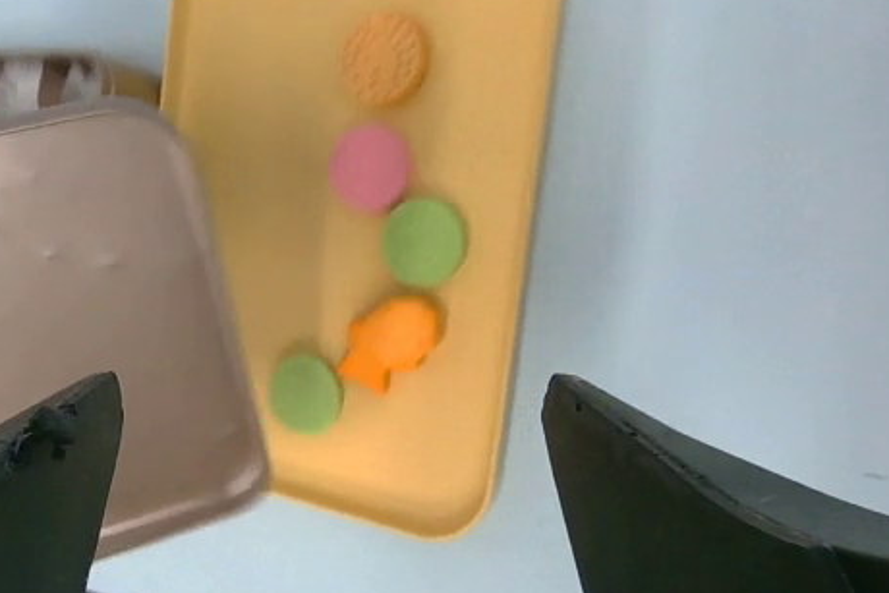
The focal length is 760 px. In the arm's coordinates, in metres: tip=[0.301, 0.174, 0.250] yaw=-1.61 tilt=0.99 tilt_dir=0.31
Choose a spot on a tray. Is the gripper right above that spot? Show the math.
Tray: pixel (484, 219)
Where the gripper would land: (564, 339)
Error right in the picture ≈ -0.036 m
Error up in the picture ≈ 0.059 m
Picture right, in the arm's axes = (cos(yaw), sin(yaw)) = (cos(-1.61), sin(-1.61)) = (-0.039, -0.999)
Picture up, in the arm's axes = (-sin(yaw), cos(yaw)) = (0.999, -0.039)
Move = error right × picture right + error up × picture up = -0.036 × (-0.039, -0.999) + 0.059 × (0.999, -0.039) = (0.060, 0.034) m
Goal = tip + move = (0.301, 0.174) + (0.060, 0.034) = (0.361, 0.208) m
Distance to move = √(0.060² + 0.034²) = 0.069 m
Lined up (within 0.02 m)? 0.069 ≥ 0.02, so no
